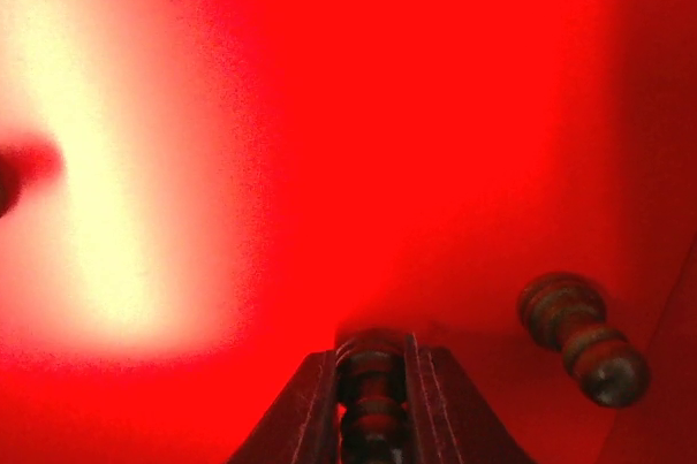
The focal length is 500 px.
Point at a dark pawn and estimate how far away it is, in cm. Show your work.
Pixel: (559, 303)
Edge pixels: (537, 278), (634, 402)
Size in pixels = √((634 - 537)² + (402 - 278)²) = 157 px
True size ≈ 2.7 cm
Depth = focal length × true size / size in pixels = 500 × 2.7 / 157 = 8.6 cm
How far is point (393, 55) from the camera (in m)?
0.085
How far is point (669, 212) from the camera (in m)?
0.095
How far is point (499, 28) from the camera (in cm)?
8.4
